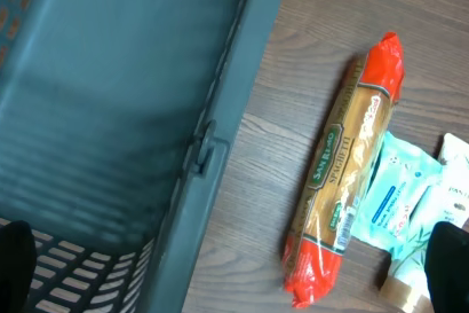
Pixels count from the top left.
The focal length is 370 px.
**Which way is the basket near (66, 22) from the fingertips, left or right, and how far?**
left: 19.0 centimeters

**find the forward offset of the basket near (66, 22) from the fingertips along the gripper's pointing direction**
~37.3 centimeters

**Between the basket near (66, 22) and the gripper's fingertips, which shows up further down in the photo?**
the gripper's fingertips

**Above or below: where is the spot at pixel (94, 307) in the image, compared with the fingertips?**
below

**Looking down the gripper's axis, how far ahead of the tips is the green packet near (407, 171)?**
~28.0 centimeters

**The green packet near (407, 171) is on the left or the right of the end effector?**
right

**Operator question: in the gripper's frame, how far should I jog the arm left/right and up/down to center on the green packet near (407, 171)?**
right: 20.9 centimeters; down: 17.6 centimeters

